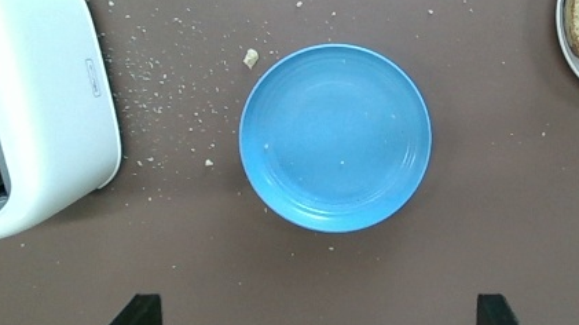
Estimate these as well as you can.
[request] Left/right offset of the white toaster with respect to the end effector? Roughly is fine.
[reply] 0.25 m to the left.
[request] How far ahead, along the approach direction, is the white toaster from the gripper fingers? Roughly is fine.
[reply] 0.24 m.
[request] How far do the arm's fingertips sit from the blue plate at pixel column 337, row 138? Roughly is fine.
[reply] 0.41 m.
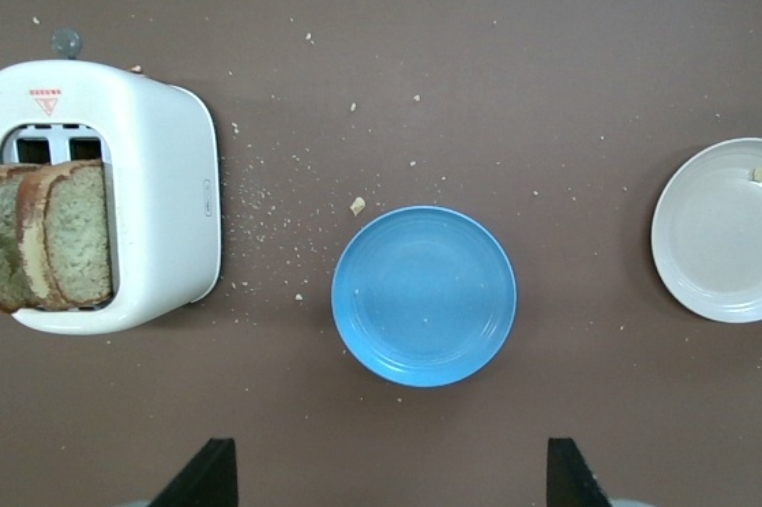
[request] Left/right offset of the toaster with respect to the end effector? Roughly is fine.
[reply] 0.28 m to the left.
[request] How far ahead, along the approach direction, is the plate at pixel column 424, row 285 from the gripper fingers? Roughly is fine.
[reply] 0.42 m.
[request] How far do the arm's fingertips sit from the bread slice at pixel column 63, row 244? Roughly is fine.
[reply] 0.34 m.
